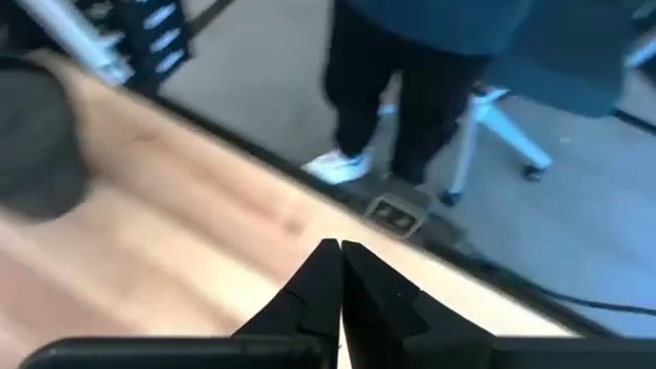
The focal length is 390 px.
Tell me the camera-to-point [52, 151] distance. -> about 0.283 meters
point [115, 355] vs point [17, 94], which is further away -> point [17, 94]
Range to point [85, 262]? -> about 0.322 meters
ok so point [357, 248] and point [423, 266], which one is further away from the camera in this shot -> point [423, 266]
